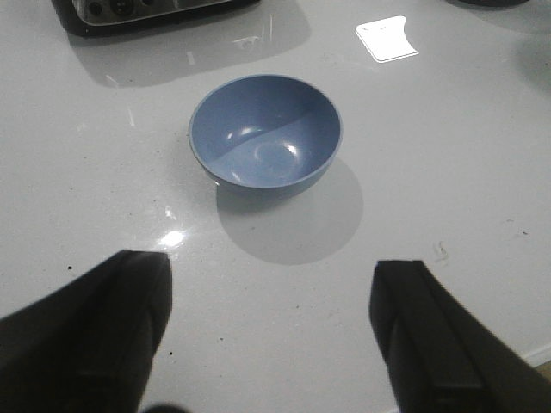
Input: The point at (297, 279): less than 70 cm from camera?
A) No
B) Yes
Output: B
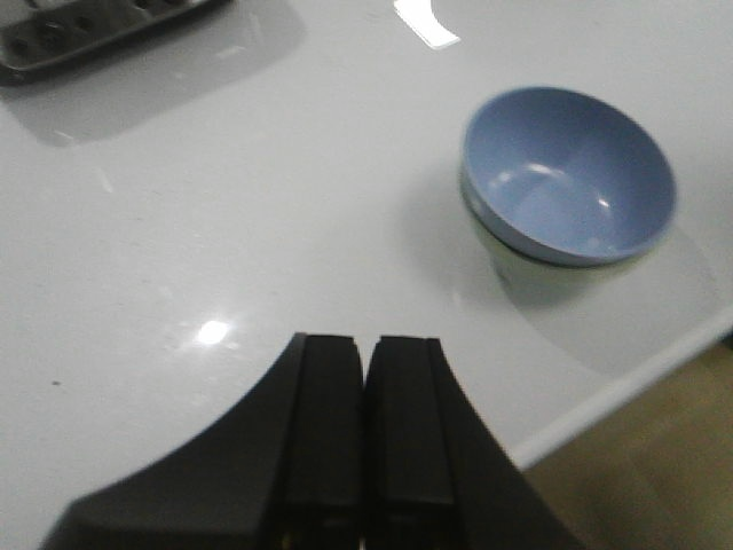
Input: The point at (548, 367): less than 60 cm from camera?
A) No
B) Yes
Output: B
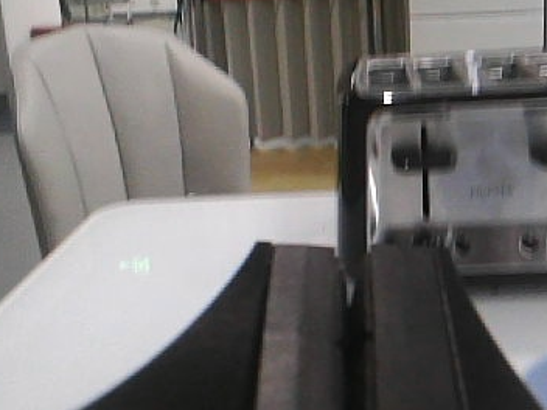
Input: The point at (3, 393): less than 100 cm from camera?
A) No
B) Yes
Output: B
